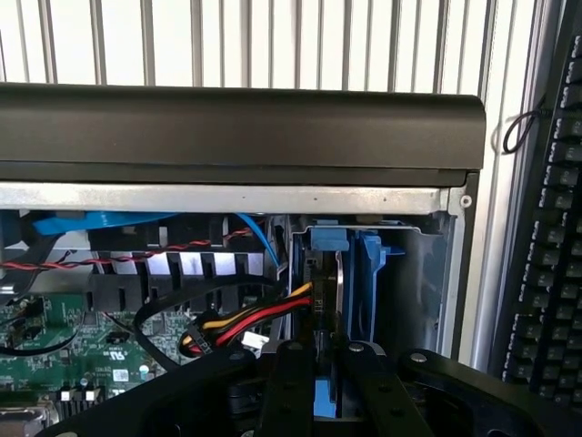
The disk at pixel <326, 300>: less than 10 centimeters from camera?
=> No
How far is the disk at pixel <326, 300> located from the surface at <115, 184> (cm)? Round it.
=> 11 centimeters
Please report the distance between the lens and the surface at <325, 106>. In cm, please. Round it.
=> 14 centimeters
